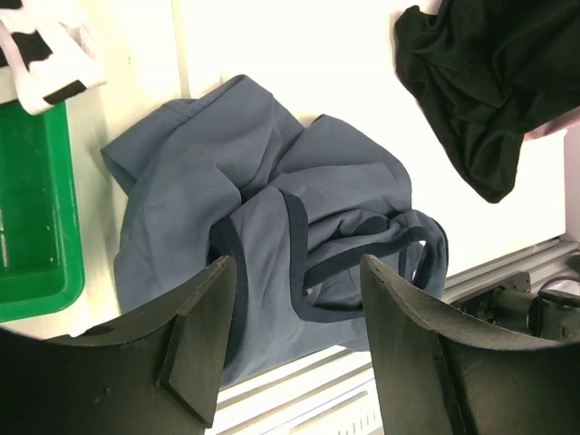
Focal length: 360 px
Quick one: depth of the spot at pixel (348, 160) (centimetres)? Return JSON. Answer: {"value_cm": 36.4}
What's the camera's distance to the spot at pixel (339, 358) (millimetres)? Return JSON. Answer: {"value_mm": 411}
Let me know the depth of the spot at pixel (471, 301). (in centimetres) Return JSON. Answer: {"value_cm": 52.9}
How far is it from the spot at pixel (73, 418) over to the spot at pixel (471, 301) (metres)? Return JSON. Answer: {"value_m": 0.572}
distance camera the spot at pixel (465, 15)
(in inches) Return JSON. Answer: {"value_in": 18.0}
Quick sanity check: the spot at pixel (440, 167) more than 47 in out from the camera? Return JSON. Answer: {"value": false}
